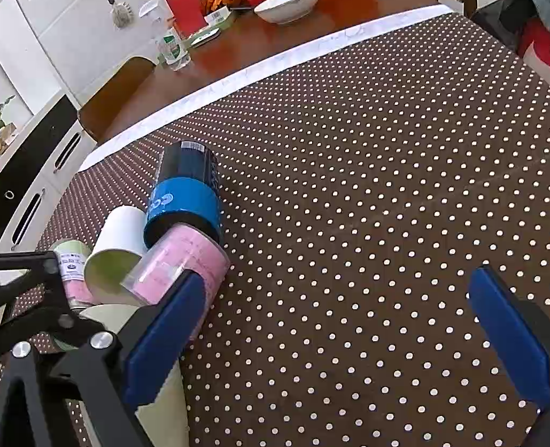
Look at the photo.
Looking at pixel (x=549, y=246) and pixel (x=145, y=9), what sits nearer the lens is pixel (x=549, y=246).
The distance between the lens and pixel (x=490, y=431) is 4.7 inches.
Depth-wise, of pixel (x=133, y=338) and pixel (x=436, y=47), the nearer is pixel (x=133, y=338).
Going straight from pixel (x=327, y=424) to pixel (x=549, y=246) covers 6.8 inches.
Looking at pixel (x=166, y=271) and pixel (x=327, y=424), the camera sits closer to pixel (x=327, y=424).
